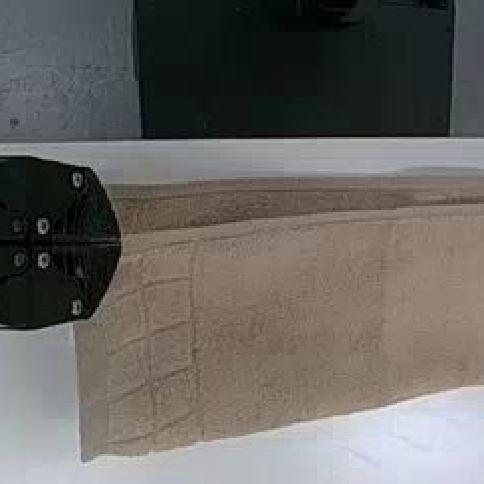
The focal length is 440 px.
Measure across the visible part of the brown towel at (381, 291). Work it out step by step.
Physical size ≈ 17.6 cm
Opposite edges: (376, 180), (388, 404)
Apparent size = sqrt((388 - 376)^2 + (404 - 180)^2) = 224 px
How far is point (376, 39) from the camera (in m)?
0.79
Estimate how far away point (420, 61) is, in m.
0.82
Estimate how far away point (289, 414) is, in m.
0.32
